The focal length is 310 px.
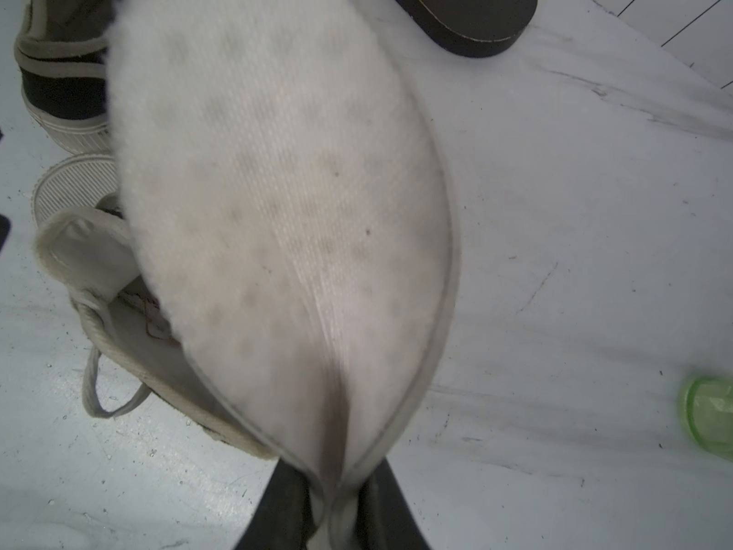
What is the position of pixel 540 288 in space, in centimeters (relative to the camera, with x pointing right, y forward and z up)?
(14.9, 29.0, -1.1)

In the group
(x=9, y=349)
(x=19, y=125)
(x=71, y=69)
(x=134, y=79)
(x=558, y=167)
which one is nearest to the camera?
(x=134, y=79)

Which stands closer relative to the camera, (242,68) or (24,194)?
(242,68)

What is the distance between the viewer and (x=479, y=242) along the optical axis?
0.28 m

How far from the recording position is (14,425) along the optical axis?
18.3 cm

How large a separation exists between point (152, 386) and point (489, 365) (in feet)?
0.79

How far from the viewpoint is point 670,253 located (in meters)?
0.33

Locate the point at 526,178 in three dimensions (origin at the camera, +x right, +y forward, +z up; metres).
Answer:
(0.147, 0.308, 0.085)

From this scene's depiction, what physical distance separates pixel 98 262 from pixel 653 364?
42.6cm

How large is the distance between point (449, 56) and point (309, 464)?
356 millimetres

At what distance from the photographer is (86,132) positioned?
0.19 m

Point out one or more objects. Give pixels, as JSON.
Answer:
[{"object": "white insole", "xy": [284, 214]}]

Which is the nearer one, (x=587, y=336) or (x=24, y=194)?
(x=24, y=194)

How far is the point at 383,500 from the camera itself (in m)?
0.06

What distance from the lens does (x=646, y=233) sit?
32.6 cm

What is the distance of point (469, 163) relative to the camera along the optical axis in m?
0.30

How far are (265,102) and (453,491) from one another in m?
0.27

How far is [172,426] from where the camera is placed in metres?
0.20
